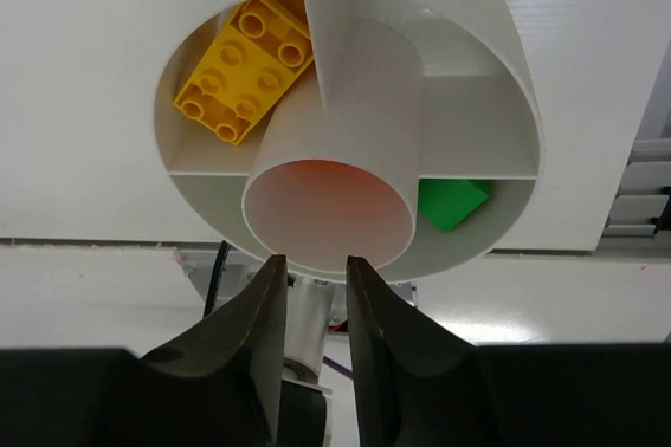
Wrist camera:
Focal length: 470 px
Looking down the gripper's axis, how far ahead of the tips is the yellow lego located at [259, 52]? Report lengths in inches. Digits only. 2.6
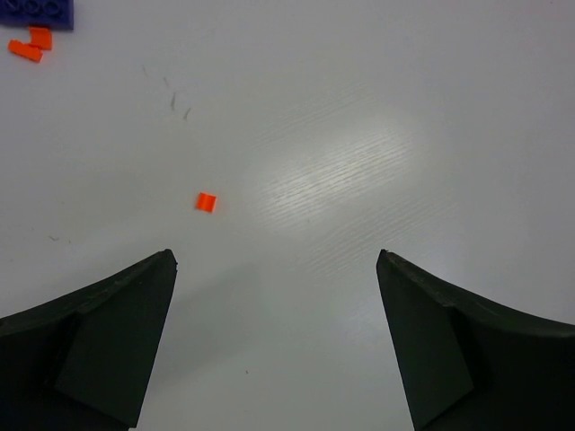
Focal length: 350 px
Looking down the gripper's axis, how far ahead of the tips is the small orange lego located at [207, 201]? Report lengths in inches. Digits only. 5.9
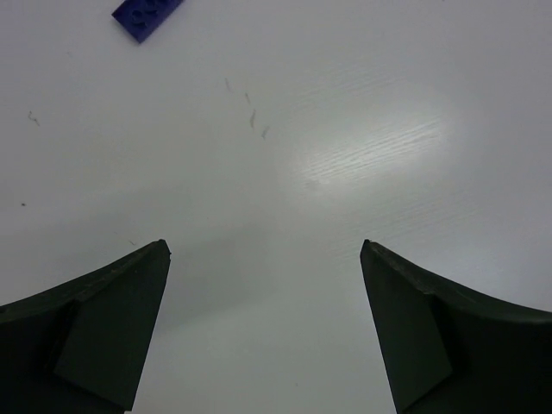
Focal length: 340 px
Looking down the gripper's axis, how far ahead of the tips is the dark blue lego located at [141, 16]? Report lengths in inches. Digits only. 9.9
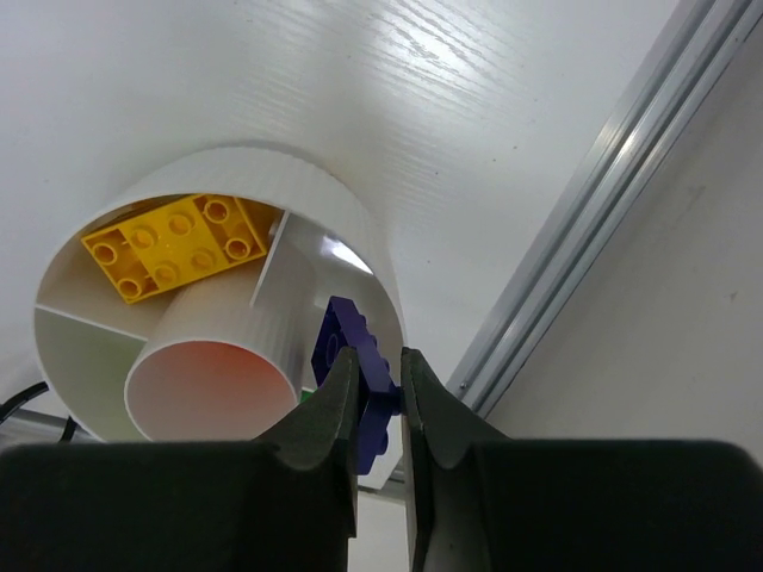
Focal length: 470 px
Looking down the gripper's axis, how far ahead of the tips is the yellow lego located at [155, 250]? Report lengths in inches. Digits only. 2.0
